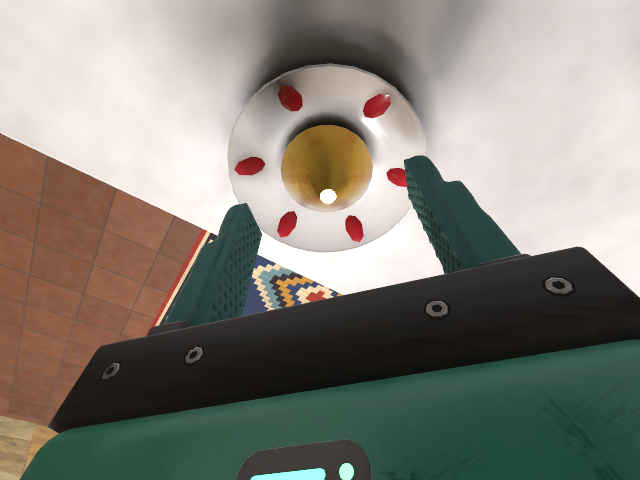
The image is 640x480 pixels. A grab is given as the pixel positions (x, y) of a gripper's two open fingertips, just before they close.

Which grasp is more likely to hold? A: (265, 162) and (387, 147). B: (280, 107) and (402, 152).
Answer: A

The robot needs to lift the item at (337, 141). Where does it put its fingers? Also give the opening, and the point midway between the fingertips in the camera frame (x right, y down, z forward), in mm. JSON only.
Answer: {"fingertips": [[267, 148], [380, 190]], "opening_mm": 70, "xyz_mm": [4, -40, 179]}

